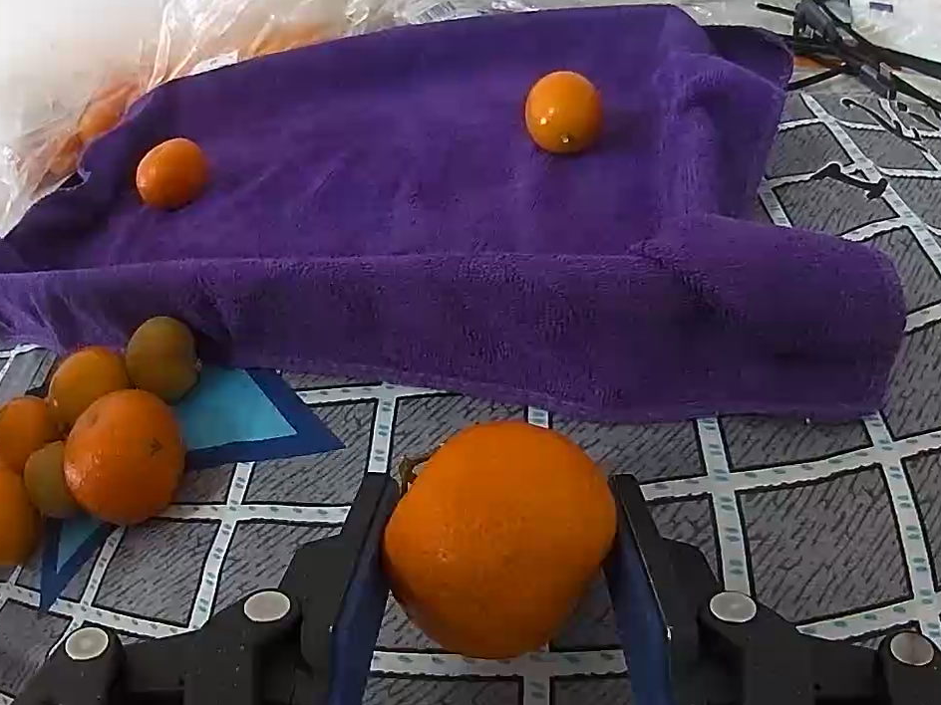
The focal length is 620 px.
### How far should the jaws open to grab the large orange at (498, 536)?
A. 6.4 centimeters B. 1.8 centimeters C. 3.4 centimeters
C

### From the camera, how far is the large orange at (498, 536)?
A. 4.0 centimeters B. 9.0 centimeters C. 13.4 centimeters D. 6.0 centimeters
B

